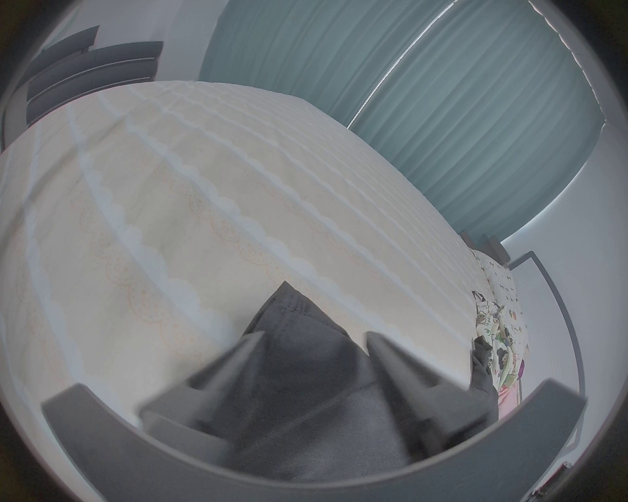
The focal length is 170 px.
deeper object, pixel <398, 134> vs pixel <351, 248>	pixel <398, 134>
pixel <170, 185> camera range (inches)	4.5
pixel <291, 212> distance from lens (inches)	6.9
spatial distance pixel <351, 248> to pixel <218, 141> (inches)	8.7
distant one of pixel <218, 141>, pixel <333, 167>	pixel <333, 167>
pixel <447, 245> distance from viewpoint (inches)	20.5
